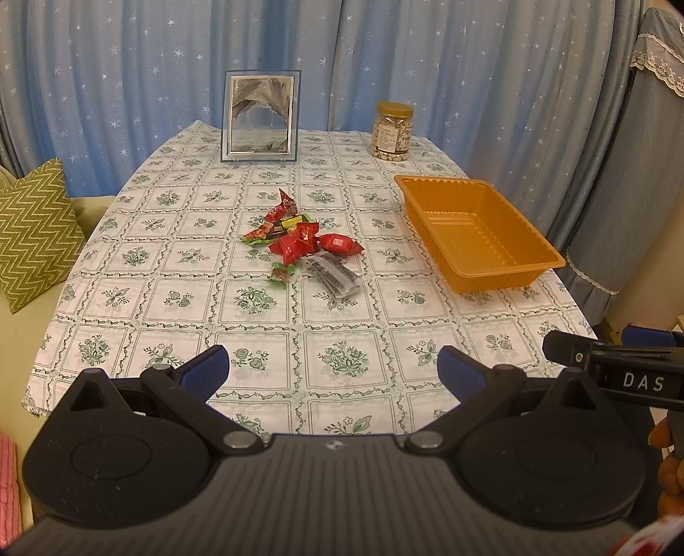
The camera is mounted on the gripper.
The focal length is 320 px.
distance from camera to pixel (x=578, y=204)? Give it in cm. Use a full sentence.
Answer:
Pixel (x=578, y=204) is at a depth of 112.4 cm.
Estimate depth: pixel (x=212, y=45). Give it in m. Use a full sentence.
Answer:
Pixel (x=212, y=45) lies at roughly 0.725 m from the camera.
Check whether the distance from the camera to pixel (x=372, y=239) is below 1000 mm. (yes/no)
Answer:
Yes
